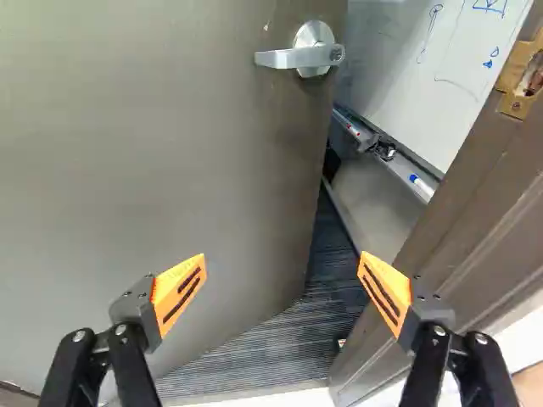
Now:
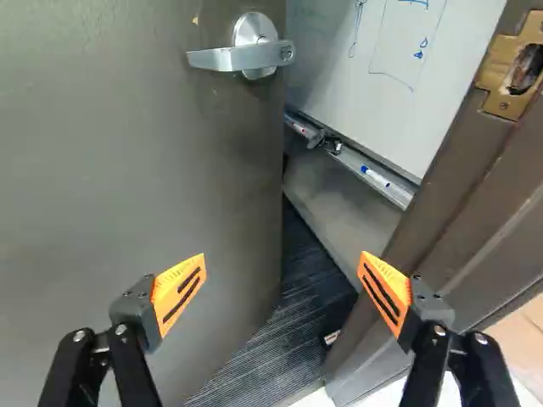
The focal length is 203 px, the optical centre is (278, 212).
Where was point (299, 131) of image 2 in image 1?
[354, 134]
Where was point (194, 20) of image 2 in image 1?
[265, 27]
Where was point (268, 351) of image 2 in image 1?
[281, 336]
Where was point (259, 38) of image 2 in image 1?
[316, 42]
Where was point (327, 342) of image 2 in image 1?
[340, 344]
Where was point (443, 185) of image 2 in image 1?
[458, 181]
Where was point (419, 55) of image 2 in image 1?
[488, 64]
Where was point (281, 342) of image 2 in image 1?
[295, 333]
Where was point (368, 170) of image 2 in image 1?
[417, 179]
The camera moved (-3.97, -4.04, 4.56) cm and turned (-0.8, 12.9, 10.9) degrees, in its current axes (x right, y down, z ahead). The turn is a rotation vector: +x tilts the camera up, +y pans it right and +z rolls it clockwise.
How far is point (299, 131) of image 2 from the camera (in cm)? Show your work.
Match in image 1: (354, 134)
Lens distortion: small
Without the rotation = (354, 134) rotated by (0.8, -12.9, -10.9) degrees = (290, 126)
Disparity in x = 290 − 299 = -9 px, too small to triangulate
Estimated depth ≈ 99.3 cm
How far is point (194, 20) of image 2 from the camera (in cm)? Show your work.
Match in image 1: (265, 27)
Lens distortion: small
Without the rotation = (265, 27) rotated by (0.8, -12.9, -10.9) degrees = (179, 21)
Disparity in x = 179 − 194 = -15 px
Pixels from centre = 179 − 278 = -99 px
Depth = (focal length × move right − pixels from centre × move ahead) ÷ disparity = (203 × (-3.97) − (-99) × 4.56) ÷ (-15) = (-805.91 − (-451.44)) ÷ (-15) = -354.47 ÷ (-15) = 23.6 cm
